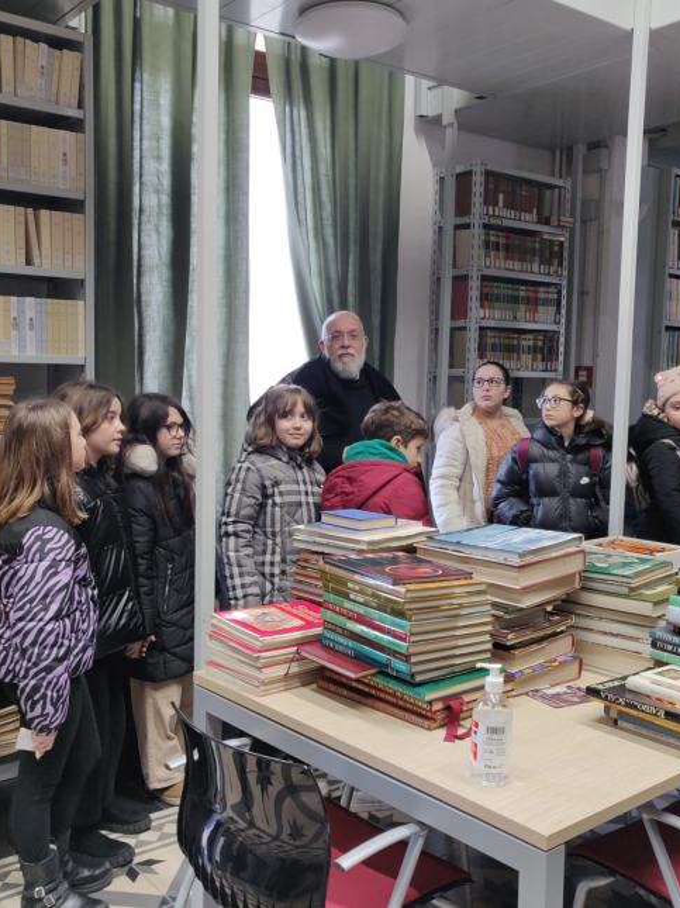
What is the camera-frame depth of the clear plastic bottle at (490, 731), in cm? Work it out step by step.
Edge pixels: (490, 663), (490, 785)
Physical span across the view ≈ 19.5 cm
Apparent span = 785 − 663 = 122 px
Focal length ≈ 890 px
Distance = focal length × physical span / apparent span = 890 × 19.5 / 122 = 142.3 cm
